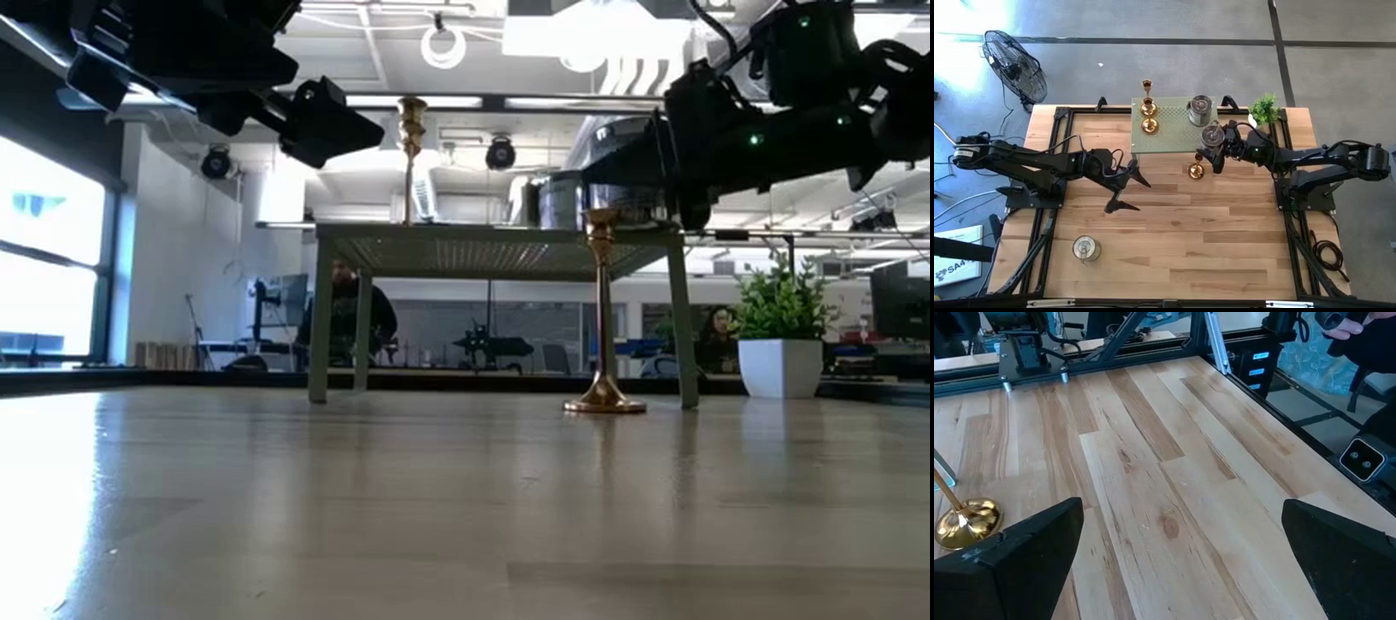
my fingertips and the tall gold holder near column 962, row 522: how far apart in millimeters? 294
